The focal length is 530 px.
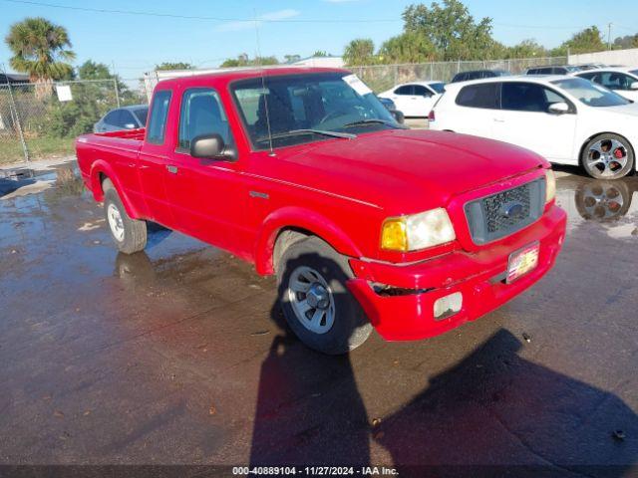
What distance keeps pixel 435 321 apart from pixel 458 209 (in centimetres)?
67

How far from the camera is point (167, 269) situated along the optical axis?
5965 millimetres

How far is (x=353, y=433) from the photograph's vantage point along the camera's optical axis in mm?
2975

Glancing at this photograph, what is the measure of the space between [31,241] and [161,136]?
11.7 ft

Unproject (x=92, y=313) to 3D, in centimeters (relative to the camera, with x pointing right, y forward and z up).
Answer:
(-209, 487, -68)

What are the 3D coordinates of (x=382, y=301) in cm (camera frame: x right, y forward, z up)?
(37, 313, -37)

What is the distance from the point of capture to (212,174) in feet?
14.1

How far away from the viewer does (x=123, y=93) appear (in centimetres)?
2067

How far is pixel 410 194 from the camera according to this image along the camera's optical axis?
3.11 metres

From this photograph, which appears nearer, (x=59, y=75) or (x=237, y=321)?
(x=237, y=321)

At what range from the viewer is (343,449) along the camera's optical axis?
112 inches

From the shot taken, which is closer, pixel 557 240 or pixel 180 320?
pixel 557 240

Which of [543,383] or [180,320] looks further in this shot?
[180,320]

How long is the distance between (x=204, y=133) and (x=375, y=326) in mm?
2255

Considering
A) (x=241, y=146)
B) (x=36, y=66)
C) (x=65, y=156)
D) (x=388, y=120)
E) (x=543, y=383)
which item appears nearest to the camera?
(x=543, y=383)

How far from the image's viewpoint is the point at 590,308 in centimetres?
427

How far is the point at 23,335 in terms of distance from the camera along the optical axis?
4.50 m

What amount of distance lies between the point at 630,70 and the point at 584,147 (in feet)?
29.3

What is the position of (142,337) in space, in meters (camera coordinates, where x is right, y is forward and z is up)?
(-1.46, 4.36, -0.81)

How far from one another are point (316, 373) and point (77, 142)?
5.04 meters

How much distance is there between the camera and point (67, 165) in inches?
593

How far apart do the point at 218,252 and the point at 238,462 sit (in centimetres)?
377

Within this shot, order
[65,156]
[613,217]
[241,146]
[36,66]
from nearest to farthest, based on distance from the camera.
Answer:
1. [241,146]
2. [613,217]
3. [65,156]
4. [36,66]
